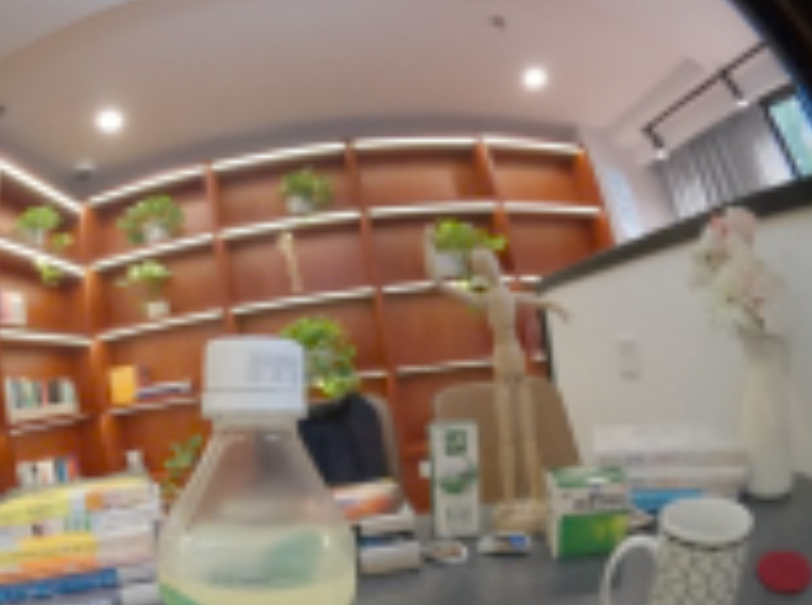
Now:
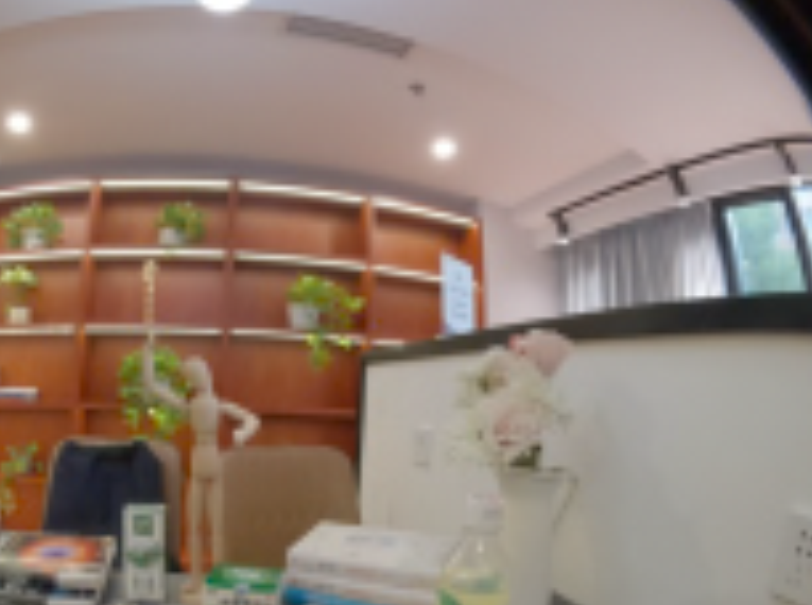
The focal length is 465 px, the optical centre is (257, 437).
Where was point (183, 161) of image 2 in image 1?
[290, 131]
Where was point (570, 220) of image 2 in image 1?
[661, 133]
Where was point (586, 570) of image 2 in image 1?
[802, 437]
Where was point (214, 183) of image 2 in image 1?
[328, 146]
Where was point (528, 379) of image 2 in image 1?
[742, 251]
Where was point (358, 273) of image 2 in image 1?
[490, 213]
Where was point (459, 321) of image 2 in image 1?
[633, 226]
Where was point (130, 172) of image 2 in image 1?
[239, 150]
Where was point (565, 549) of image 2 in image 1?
[783, 422]
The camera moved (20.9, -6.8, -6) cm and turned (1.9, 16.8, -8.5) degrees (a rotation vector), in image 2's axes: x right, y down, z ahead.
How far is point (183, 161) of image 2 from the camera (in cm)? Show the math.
In image 1: (290, 131)
Lens distortion: too large to triangulate
Estimated depth ≈ 232.6 cm
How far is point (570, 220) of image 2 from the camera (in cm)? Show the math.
In image 1: (661, 133)
Lens distortion: too large to triangulate
Estimated depth ≈ 219.3 cm
